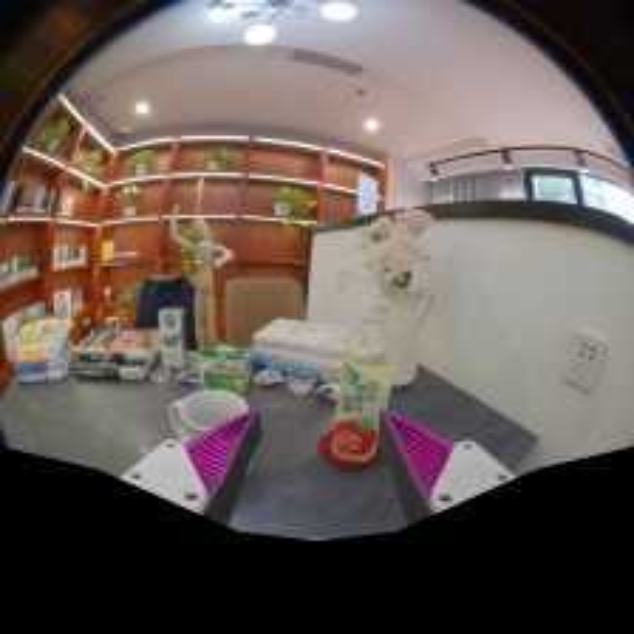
Would a ruler show the small plastic bottle at [369, 360] as wider than 10 centimetres? True or false? False.
how far away is the small plastic bottle at [369, 360] from the camera in this shot
A rough figure will do. 25 centimetres.
